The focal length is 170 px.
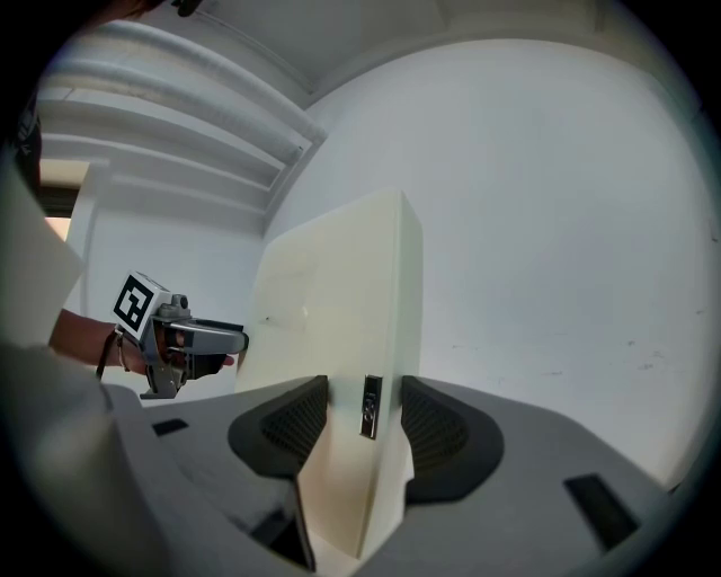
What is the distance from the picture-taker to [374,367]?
10.1 centimetres

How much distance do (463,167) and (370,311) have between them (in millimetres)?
555

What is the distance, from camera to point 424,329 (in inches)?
18.16

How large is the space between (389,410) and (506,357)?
44.5 centimetres

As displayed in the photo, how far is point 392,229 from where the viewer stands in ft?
0.386

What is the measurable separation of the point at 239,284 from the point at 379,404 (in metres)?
1.039

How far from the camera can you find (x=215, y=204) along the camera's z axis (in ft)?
2.329

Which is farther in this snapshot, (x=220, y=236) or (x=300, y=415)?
(x=220, y=236)

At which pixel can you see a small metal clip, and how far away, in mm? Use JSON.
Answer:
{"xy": [368, 406], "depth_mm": 95}

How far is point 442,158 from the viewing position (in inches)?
16.83

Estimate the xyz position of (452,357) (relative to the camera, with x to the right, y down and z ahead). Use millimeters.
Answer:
(245, 188, 418)

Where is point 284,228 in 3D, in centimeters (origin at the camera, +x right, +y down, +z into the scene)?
(-41.5, -32.4, 83.0)

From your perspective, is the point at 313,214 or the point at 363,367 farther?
the point at 313,214

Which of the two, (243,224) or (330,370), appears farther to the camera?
(243,224)

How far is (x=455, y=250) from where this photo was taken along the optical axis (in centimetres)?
42.0

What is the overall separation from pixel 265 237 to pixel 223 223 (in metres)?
0.257

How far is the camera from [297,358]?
127 millimetres

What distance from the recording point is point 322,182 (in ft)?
2.262
